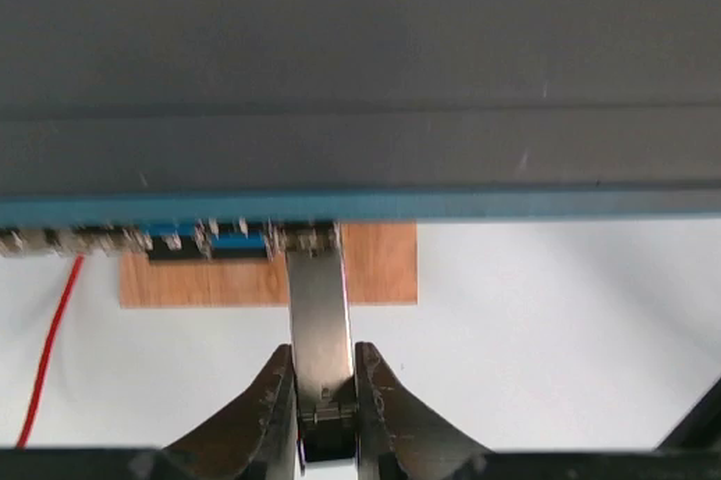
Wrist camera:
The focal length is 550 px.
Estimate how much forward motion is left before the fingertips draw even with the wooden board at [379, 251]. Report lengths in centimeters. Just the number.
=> 20.0
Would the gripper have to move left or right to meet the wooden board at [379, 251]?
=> right
